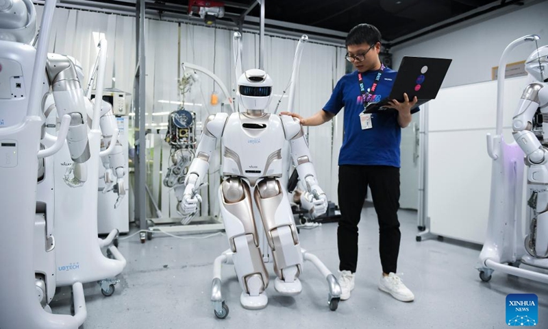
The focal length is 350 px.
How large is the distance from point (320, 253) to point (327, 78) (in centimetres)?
314

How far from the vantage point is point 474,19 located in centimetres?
452

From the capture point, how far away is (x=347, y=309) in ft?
6.25

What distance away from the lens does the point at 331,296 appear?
1856mm

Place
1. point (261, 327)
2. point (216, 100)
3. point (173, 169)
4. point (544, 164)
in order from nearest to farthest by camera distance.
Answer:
point (261, 327), point (544, 164), point (173, 169), point (216, 100)

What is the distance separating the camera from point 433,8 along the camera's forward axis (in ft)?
14.7

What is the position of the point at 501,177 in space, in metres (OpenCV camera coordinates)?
(1.57, 0.09, 2.41)

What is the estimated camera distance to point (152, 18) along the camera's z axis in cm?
432

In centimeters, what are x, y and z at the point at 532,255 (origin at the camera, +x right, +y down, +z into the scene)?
(169, 59, 227)

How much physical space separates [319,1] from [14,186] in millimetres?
4096

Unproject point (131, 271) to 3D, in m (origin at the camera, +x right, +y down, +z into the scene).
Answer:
(-1.03, 0.77, 2.52)

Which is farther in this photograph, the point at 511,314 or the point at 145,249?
the point at 145,249

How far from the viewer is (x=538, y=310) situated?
1.88m

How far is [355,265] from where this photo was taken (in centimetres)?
208

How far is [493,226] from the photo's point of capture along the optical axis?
2.44 meters

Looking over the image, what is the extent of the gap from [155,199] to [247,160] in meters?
2.79

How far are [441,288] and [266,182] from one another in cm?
134

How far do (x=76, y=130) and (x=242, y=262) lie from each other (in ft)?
3.38

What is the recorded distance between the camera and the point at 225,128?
1954mm

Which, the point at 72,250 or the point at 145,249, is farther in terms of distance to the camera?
the point at 145,249

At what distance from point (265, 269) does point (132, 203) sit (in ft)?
9.36

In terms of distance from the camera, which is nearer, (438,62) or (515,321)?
(515,321)

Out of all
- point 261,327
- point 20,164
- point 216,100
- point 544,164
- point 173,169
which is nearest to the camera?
point 20,164
